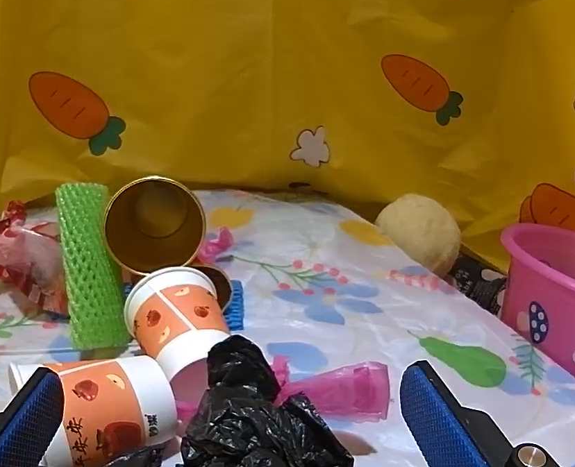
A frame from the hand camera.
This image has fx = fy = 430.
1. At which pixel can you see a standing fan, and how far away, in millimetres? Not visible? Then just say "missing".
missing
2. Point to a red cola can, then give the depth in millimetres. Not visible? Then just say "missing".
missing
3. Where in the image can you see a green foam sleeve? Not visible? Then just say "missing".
[89, 271]
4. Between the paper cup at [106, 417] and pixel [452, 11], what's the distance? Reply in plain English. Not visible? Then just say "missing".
Taking depth into account, the paper cup at [106, 417] and pixel [452, 11] are 745 mm apart.
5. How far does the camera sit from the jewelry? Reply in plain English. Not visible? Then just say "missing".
missing
